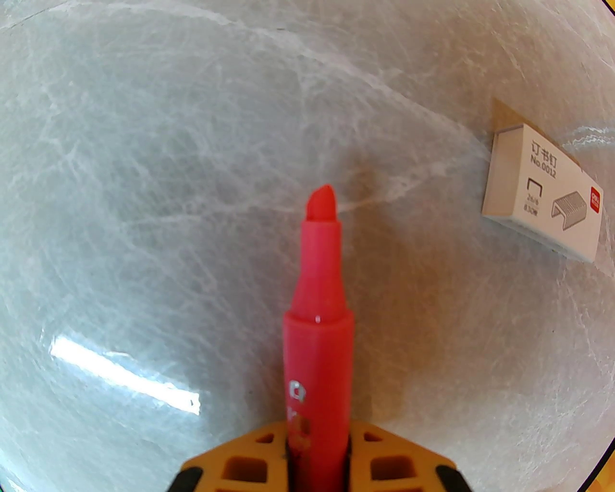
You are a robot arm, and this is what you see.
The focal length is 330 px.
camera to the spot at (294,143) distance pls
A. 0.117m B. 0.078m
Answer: B.
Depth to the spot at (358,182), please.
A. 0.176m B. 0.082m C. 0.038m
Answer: B.
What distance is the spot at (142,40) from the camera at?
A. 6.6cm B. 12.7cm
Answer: A.
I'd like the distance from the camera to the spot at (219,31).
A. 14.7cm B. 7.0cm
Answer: B.
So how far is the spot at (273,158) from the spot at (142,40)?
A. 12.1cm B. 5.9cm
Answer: B.
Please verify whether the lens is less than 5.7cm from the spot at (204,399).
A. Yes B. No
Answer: B.
